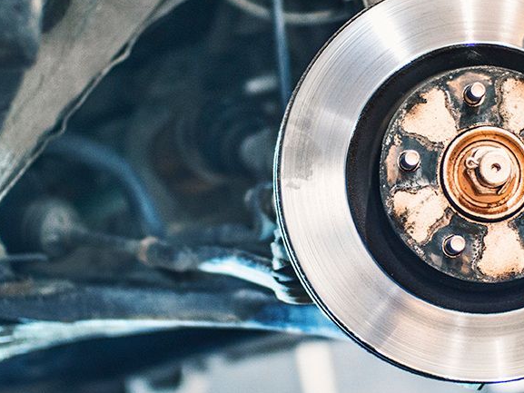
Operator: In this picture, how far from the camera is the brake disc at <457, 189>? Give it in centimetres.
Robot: 88.8 cm
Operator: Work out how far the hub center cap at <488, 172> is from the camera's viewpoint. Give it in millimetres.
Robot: 870 mm
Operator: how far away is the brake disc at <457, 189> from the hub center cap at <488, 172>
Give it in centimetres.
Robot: 3.0 cm
